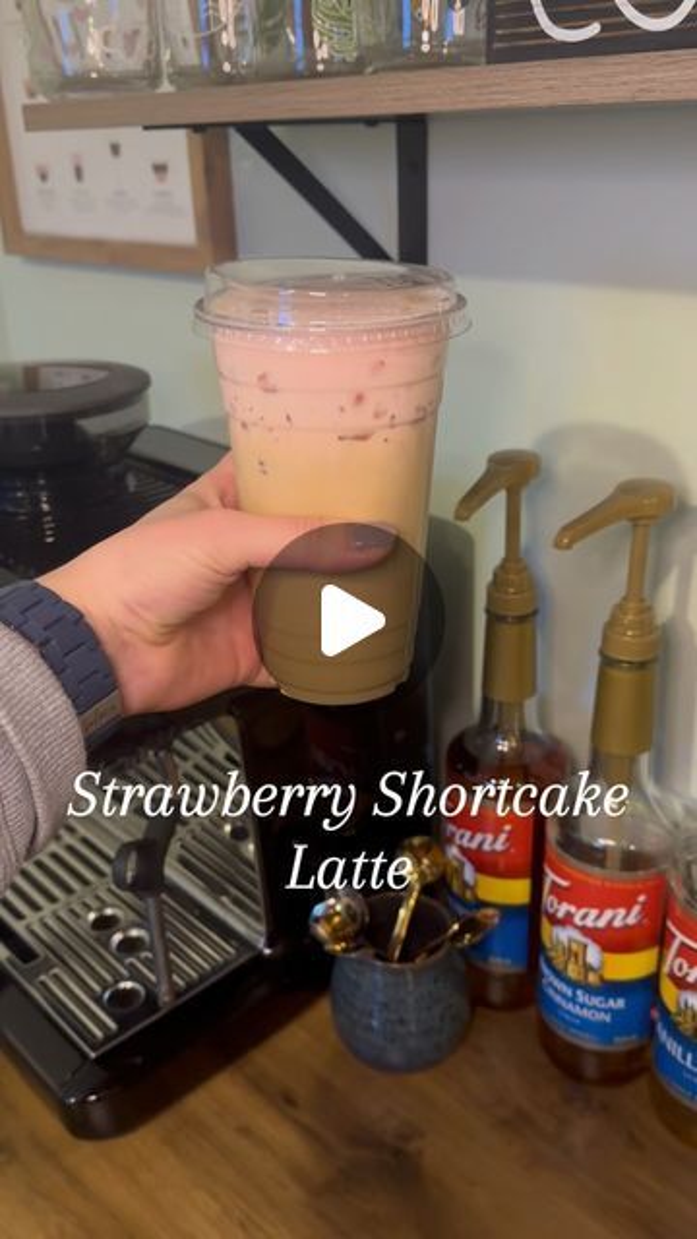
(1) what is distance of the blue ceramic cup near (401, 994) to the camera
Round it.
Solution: ~91 centimeters
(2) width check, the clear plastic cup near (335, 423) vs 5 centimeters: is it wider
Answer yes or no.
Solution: yes
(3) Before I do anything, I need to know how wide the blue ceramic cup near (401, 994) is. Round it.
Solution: ~9 centimeters
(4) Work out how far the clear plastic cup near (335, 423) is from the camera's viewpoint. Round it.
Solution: ~72 centimeters
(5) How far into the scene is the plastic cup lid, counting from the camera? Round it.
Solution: ~73 centimeters
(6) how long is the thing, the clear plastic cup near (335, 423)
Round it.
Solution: ~18 centimeters
